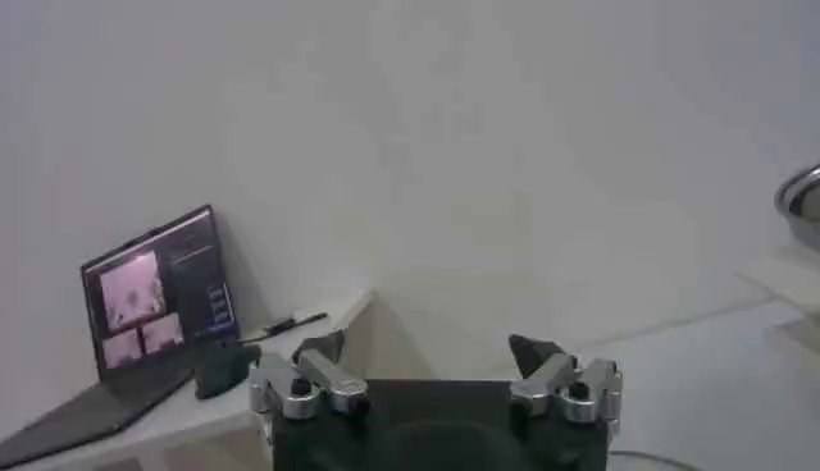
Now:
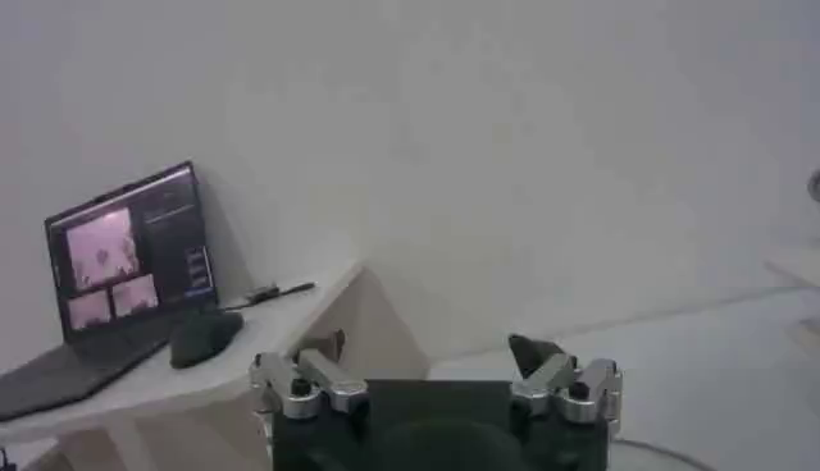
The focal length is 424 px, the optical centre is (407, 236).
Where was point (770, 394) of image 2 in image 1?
[770, 401]
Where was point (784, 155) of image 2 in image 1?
[770, 164]
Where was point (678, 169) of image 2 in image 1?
[668, 184]
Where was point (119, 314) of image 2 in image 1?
[149, 351]
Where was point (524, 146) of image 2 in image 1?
[518, 171]
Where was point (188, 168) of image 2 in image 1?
[208, 210]
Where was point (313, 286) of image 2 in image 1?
[326, 315]
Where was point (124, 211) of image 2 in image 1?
[152, 254]
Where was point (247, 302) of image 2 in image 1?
[266, 334]
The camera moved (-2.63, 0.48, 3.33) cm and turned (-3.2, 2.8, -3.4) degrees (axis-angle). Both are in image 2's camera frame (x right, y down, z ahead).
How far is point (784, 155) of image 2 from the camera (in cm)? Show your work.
Match in image 1: (770, 164)
Lens distortion: small
Corrected for the turn = (770, 164) rotated by (3.2, -2.8, 3.4) degrees = (743, 163)
Shift in x = 743 − 784 = -41 px
Pixels from centre = 743 − 407 = 336 px
Depth = (focal length × move right − pixels from centre × move ahead) ÷ shift = (424 × (-2.63) − 336 × 3.33) ÷ (-41) = (-1115.12 − 1118.88) ÷ (-41) = -2234 ÷ (-41) = 54.5 cm
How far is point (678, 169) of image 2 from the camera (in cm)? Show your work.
Match in image 1: (668, 184)
Lens distortion: small
Corrected for the turn = (668, 184) rotated by (3.2, -2.8, 3.4) degrees = (645, 176)
Shift in x = 645 − 678 = -33 px
Pixels from centre = 645 − 407 = 238 px
Depth = (focal length × move right − pixels from centre × move ahead) ÷ shift = (424 × (-2.63) − 238 × 3.33) ÷ (-33) = (-1115.12 − 792.54) ÷ (-33) = -1907.66 ÷ (-33) = 57.8 cm
